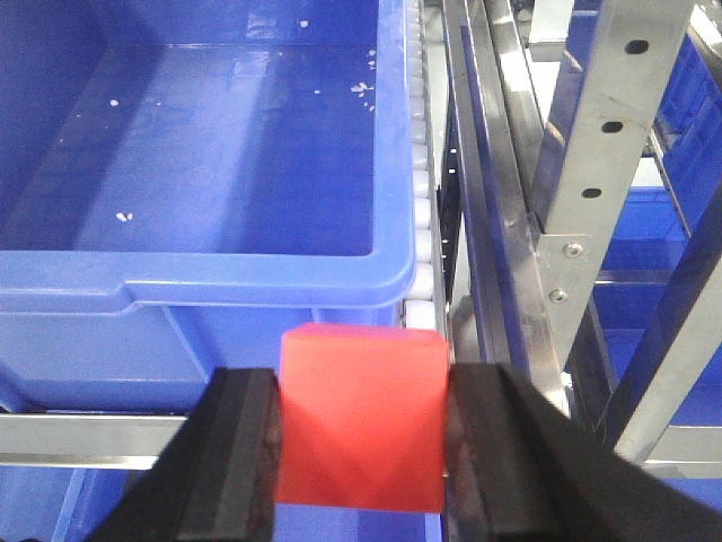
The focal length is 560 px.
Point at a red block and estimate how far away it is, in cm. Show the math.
Position in the image: (363, 414)
Endpoints: (357, 508), (366, 327)
Apparent span = √((366 - 357)² + (508 - 327)²) = 181 px
True span ≈ 3.6 cm
Distance = focal length · true span / apparent span = 560 · 3.6 / 181 = 11.1 cm
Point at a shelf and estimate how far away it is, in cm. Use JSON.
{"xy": [530, 242], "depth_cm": 42.3}
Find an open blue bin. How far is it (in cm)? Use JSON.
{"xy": [389, 242], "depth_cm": 24.2}
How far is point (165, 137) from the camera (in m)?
0.561
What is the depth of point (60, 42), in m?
0.565
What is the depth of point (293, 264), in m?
0.239
